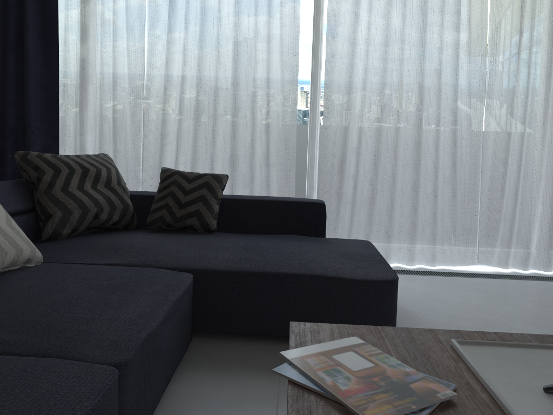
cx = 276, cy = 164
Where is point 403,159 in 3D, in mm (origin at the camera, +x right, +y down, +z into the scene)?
(896, -41, 3377)

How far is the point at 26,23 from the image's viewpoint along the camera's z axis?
3354 mm

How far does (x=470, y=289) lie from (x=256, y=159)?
5.34 feet

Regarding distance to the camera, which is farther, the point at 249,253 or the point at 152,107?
the point at 152,107

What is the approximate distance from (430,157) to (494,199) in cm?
53

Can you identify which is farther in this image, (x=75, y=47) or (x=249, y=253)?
(x=75, y=47)

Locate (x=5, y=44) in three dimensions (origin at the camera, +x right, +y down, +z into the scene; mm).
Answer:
(-1925, -855, 3391)

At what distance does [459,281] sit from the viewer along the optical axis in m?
3.03

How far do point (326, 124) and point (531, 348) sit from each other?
232 centimetres

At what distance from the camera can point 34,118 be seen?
3397 millimetres

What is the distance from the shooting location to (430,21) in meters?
3.34

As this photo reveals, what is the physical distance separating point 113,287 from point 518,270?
114 inches

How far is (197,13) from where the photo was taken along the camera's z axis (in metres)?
3.45

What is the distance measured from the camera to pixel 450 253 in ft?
11.0

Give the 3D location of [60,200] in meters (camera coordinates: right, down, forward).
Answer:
(-1.07, 0.18, 2.36)

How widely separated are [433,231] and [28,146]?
9.58ft

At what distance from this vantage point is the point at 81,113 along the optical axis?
3.42 metres

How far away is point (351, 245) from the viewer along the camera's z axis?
2537 millimetres

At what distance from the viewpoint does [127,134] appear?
3.49 metres

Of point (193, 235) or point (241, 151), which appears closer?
point (193, 235)

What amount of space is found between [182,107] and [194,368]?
2.09 metres

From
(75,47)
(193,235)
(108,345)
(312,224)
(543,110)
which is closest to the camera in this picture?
(108,345)

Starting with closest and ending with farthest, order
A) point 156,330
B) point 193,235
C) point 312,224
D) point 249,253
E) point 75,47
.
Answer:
point 156,330, point 249,253, point 193,235, point 312,224, point 75,47
